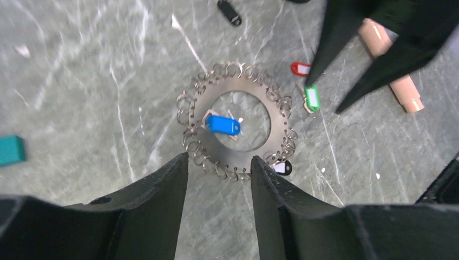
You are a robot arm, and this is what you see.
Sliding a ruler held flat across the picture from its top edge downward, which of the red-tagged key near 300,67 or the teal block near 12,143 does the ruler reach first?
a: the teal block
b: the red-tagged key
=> b
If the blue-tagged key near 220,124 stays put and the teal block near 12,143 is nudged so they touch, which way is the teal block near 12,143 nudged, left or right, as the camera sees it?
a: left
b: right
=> b
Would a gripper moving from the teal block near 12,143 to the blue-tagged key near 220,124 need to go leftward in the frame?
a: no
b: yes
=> a
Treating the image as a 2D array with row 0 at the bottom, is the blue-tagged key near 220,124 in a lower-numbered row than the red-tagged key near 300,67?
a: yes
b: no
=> a
